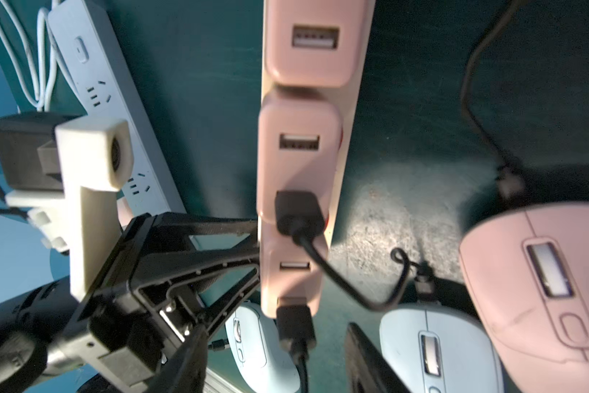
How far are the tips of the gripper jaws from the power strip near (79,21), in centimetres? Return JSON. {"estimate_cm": 29.0}
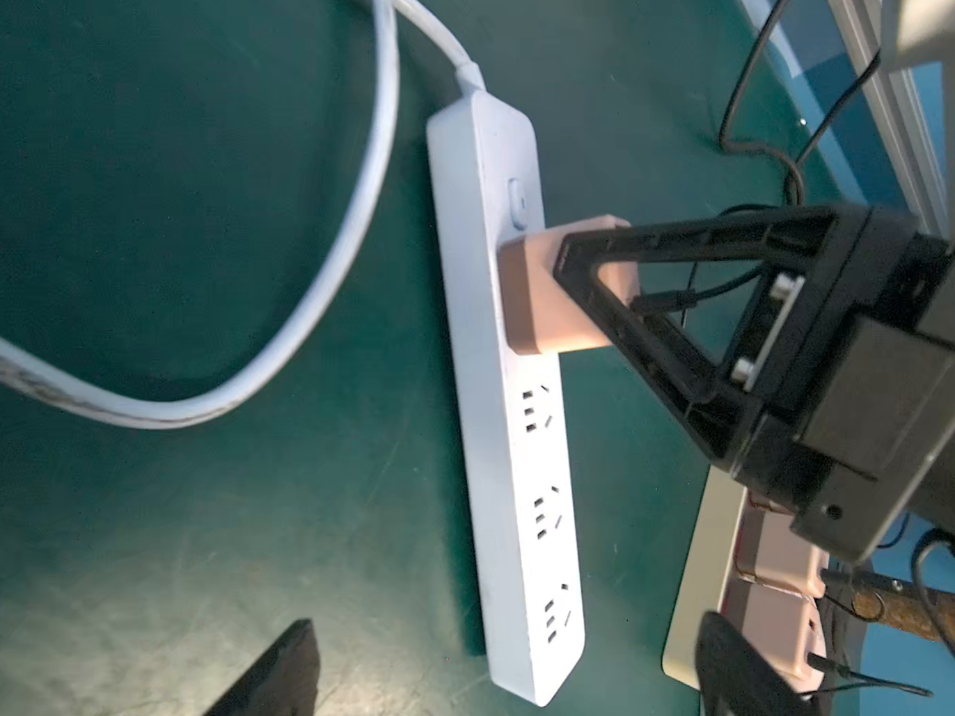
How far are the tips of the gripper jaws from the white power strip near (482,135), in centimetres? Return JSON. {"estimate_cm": 14.8}
